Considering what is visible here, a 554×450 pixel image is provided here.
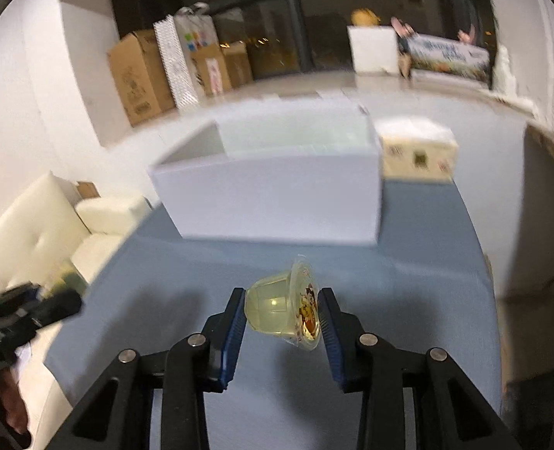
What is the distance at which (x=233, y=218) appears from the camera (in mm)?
295

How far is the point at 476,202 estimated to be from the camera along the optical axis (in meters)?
0.456

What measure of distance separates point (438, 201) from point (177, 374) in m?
0.375

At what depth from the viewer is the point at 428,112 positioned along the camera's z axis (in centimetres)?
38.4

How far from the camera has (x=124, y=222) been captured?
32.78 inches

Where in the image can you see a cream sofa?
[53, 233]

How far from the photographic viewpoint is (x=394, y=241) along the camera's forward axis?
26.1 cm

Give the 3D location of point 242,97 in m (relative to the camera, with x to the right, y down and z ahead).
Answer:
(-0.093, -0.341, 0.566)

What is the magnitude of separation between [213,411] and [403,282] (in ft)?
0.731

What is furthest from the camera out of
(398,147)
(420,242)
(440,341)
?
(398,147)

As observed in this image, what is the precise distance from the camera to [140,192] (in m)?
0.836

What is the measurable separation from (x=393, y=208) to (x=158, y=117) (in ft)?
2.824

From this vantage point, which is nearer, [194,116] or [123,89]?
[194,116]

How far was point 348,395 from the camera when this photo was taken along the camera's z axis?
148 mm

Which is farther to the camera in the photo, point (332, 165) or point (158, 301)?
point (158, 301)

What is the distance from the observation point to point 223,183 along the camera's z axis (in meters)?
0.260

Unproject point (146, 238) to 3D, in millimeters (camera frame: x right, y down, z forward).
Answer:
(-228, 21, 373)

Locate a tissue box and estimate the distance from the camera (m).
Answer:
(418, 156), 0.315 m

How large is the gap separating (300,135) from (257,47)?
796 millimetres
